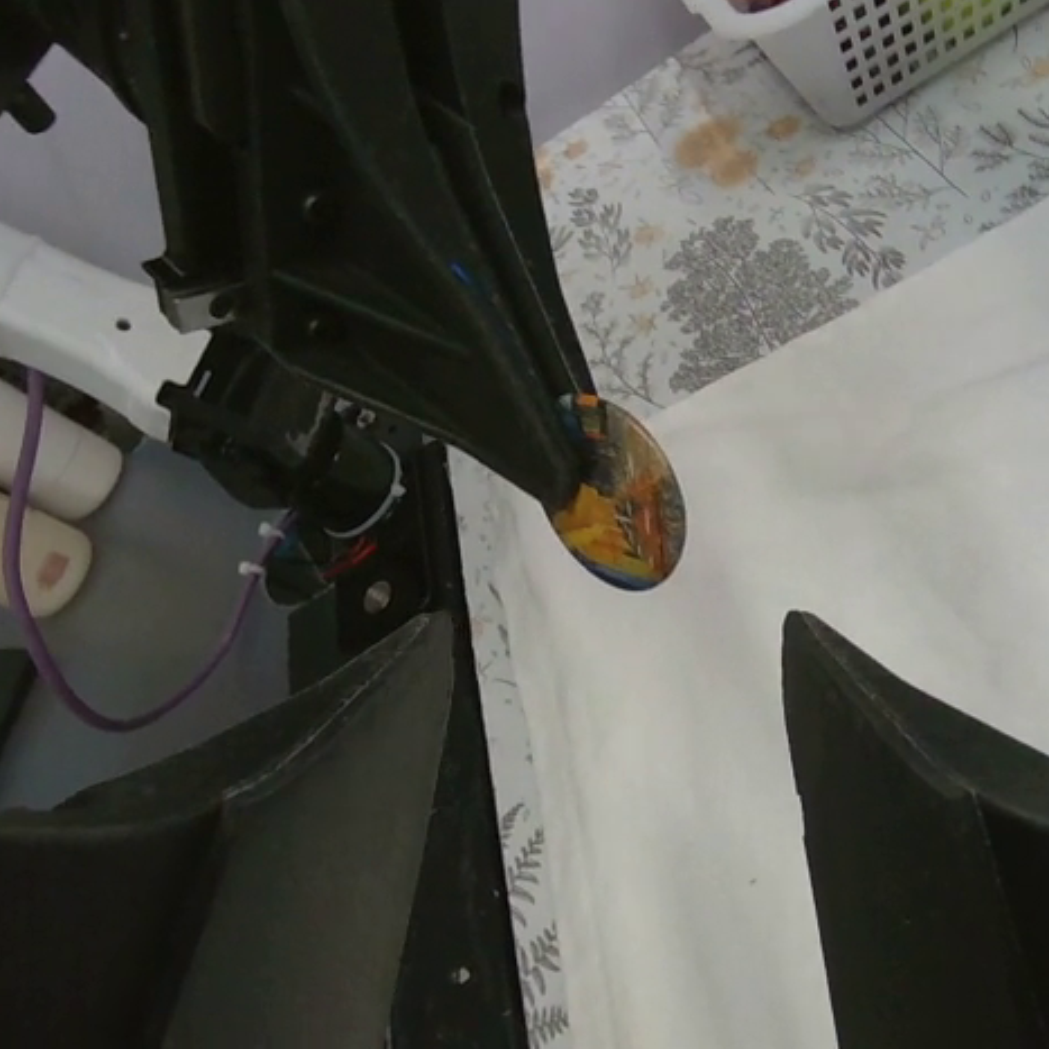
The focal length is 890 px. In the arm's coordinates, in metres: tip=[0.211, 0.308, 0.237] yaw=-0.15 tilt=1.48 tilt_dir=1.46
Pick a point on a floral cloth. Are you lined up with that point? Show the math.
Floral cloth: pixel (724, 223)
Where the gripper would land if it went straight down: (913, 882)
Offset right in the picture: about -0.041 m
Offset up in the picture: about 0.372 m
Picture right, in the arm's axes = (cos(yaw), sin(yaw)) = (cos(-0.15), sin(-0.15)) = (0.989, -0.149)
Picture up, in the arm's axes = (-sin(yaw), cos(yaw)) = (0.149, 0.989)
Move = offset right * picture right + offset up * picture up = -0.041 * (0.989, -0.149) + 0.372 * (0.149, 0.989) = (0.015, 0.374) m
New position = tip + move = (0.211, 0.308) + (0.015, 0.374) = (0.226, 0.682) m
Distance to move = sqrt(0.015^2 + 0.374^2) = 0.374 m
Lined up (within 0.02 m)? 0.374 >= 0.02, so no
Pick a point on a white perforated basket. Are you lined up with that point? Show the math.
White perforated basket: pixel (859, 37)
Where the gripper would land if it went straight down: (913, 882)
Offset right in the picture: about 0.062 m (as if seen from straight overhead; perspective puts the point's pixel left of the landing spot)
Offset up in the picture: about 0.382 m
Picture right, in the arm's axes = (cos(yaw), sin(yaw)) = (cos(-0.15), sin(-0.15)) = (0.989, -0.149)
Picture up, in the arm's axes = (-sin(yaw), cos(yaw)) = (0.149, 0.989)
Move = offset right * picture right + offset up * picture up = 0.062 * (0.989, -0.149) + 0.382 * (0.149, 0.989) = (0.118, 0.369) m
New position = tip + move = (0.211, 0.308) + (0.118, 0.369) = (0.329, 0.677) m
Distance to move = sqrt(0.118^2 + 0.369^2) = 0.387 m
Lined up (within 0.02 m)? 0.387 >= 0.02, so no
